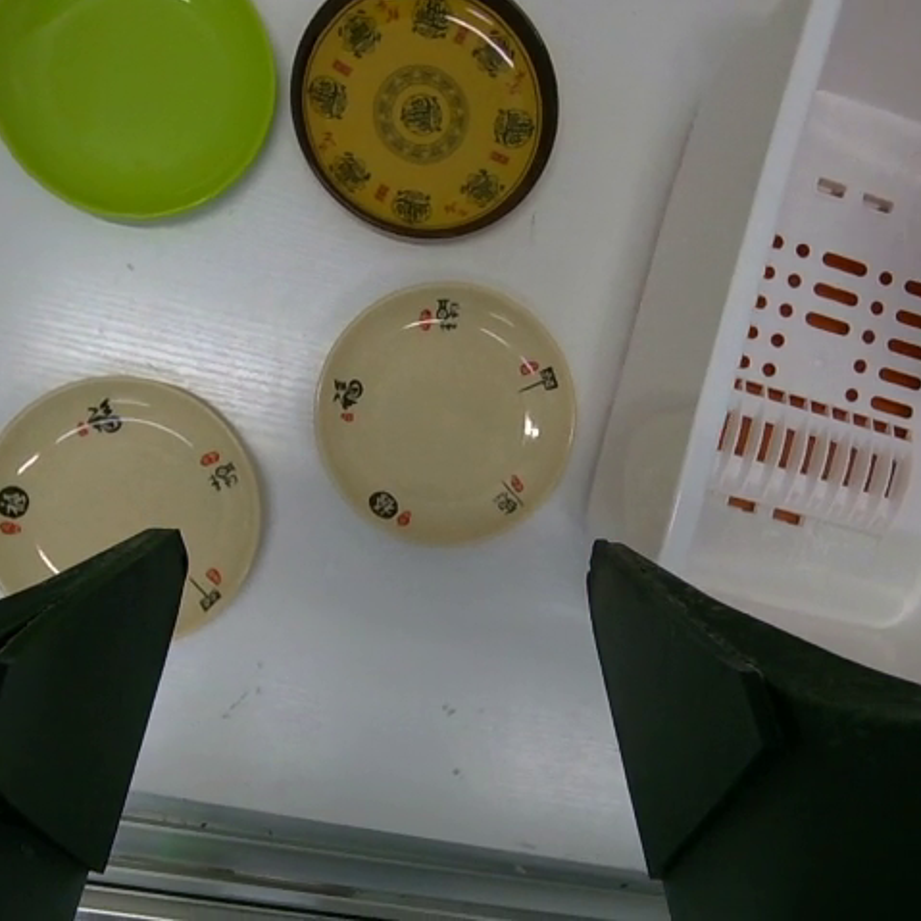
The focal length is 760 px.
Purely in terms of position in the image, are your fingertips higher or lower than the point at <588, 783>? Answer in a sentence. The fingertips are higher in the image.
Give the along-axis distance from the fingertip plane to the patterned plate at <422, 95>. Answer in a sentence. In the gripper's forward direction, the gap from the tips to the patterned plate at <422, 95> measures 35.4 cm.
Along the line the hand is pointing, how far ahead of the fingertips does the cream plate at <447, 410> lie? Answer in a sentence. The forward distance from the fingertips along the approach axis to the cream plate at <447, 410> is 22.6 cm.
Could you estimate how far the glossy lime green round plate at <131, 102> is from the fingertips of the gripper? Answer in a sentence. From the fingertips, the distance to the glossy lime green round plate at <131, 102> comes to 36.6 cm.
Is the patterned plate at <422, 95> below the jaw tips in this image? No.
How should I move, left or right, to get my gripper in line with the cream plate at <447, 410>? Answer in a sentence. To center on the cream plate at <447, 410>, the arm must translate right.
